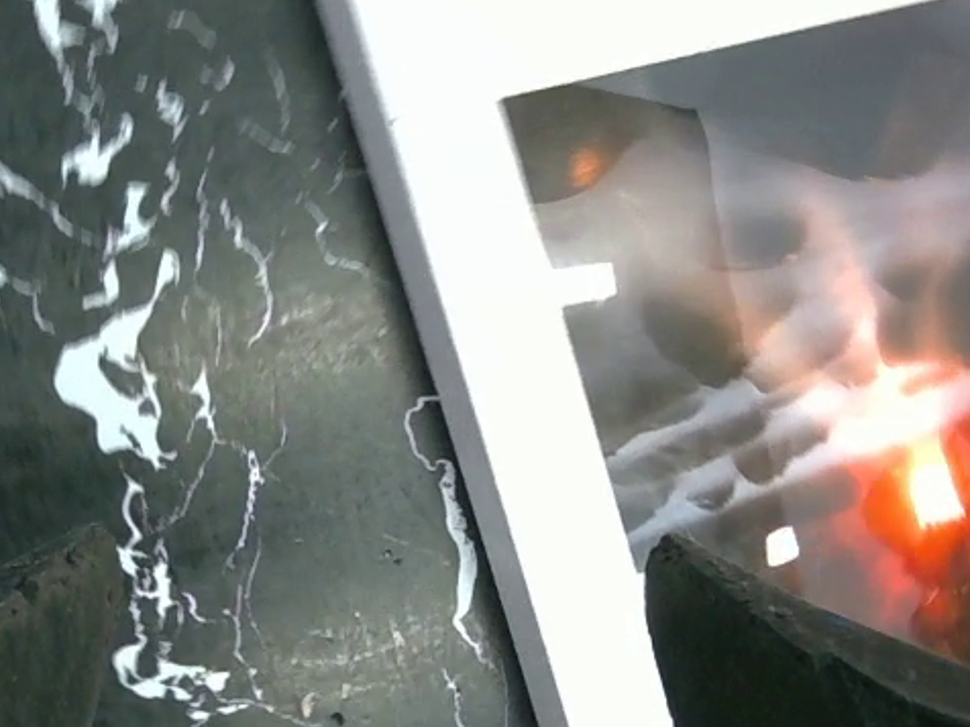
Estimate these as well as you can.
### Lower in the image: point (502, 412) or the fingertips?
The fingertips

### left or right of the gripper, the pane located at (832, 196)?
Right

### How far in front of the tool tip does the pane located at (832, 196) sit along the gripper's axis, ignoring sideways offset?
Around 17.5 centimeters

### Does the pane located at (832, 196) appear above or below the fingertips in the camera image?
Above

